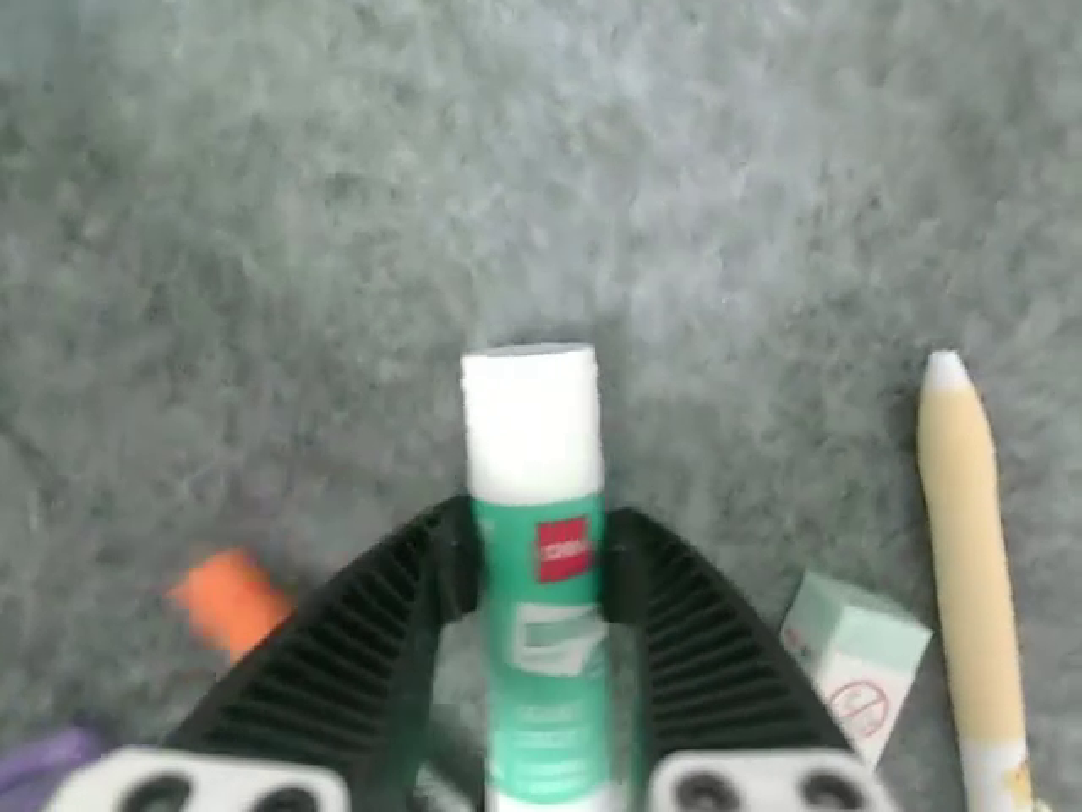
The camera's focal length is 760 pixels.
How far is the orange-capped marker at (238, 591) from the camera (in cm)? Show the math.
Physical size ≈ 1.5 cm
Endpoints: (197, 633), (261, 569)
Apparent size = √((261 − 197)² + (633 − 569)²) = 91 px
Depth = focal length × physical size ÷ apparent size = 760 × 1.5 ÷ 91 = 12.5 cm
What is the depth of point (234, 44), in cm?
11.0
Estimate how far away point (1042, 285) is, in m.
0.125
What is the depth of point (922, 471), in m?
0.126
